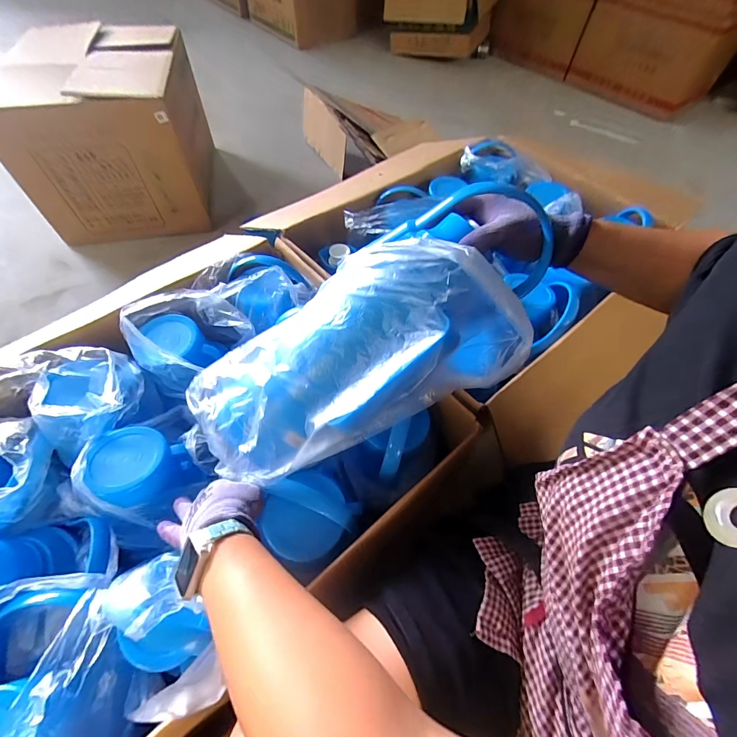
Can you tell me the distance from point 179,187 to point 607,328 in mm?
1364

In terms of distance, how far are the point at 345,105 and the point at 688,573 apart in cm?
193.2

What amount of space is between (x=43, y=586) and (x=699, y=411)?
24.31 inches

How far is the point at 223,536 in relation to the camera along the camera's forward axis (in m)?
0.293

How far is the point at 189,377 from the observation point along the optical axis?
1.792ft

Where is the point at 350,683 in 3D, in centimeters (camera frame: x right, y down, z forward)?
(-1.0, 16.7, 19.0)

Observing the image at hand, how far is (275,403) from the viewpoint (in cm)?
41.3

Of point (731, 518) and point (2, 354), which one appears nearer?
point (731, 518)

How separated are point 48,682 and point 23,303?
1313mm

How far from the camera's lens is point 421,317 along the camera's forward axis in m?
0.372

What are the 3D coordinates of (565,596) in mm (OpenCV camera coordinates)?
(148, 170, 268)

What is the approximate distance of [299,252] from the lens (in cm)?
67.5

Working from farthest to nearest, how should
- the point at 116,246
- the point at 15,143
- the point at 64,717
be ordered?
the point at 116,246
the point at 15,143
the point at 64,717

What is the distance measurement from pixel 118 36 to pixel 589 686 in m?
2.079

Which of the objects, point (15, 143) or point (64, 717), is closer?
point (64, 717)

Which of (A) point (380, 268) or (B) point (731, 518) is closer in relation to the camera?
(B) point (731, 518)

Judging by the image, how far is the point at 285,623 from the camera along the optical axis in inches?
8.77

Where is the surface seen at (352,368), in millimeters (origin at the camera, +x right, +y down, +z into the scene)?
(-18, 0, 406)

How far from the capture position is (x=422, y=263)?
36.4cm

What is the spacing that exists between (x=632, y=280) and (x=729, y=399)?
0.275m

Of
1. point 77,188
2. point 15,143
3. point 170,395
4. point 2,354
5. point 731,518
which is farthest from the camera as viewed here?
point 77,188

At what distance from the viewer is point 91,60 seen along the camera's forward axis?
119.3 cm

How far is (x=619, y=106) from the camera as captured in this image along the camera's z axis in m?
2.030
